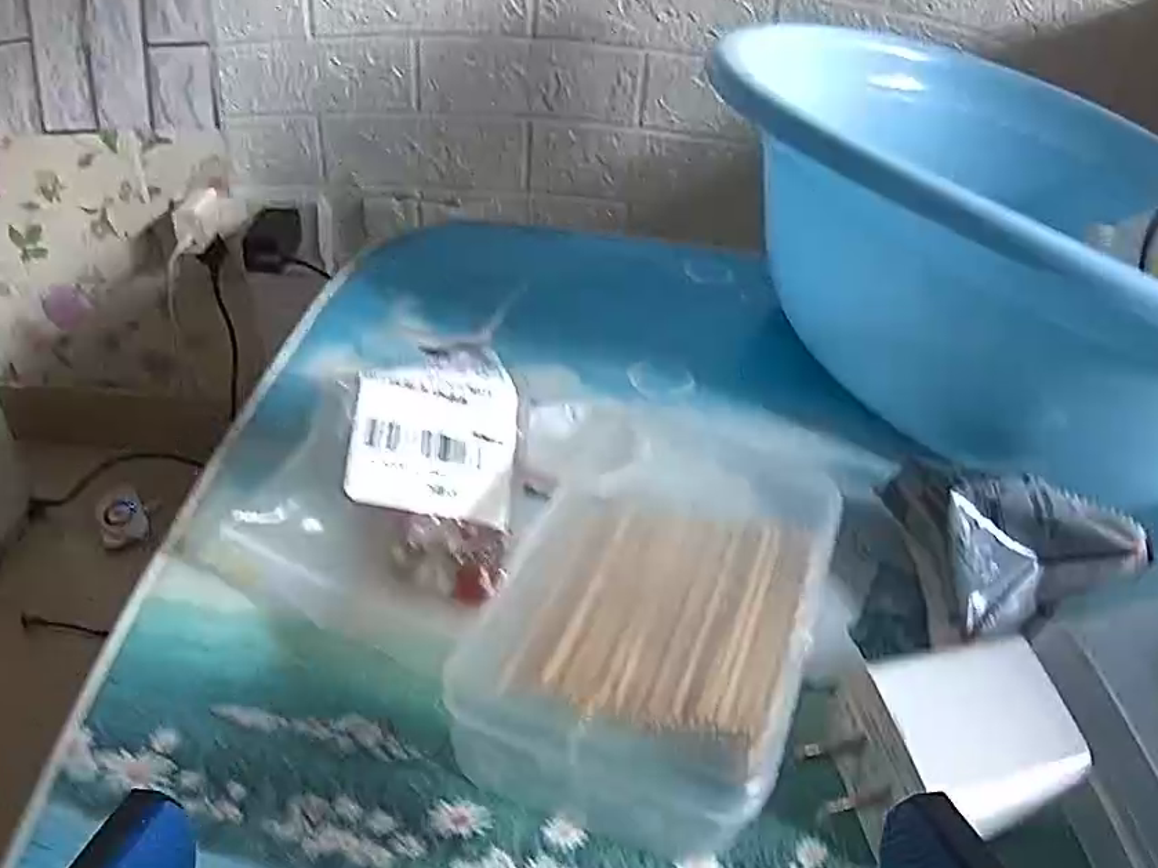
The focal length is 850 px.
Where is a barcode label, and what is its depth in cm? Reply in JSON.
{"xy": [427, 465], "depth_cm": 18.4}
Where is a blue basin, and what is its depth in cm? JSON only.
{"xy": [1013, 327], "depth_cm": 17.6}
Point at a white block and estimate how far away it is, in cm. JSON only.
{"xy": [972, 727], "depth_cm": 14.3}
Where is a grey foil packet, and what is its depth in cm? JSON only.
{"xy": [999, 534], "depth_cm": 18.7}
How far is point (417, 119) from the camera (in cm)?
67.4
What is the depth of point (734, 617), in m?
0.170
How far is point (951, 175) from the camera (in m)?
0.313
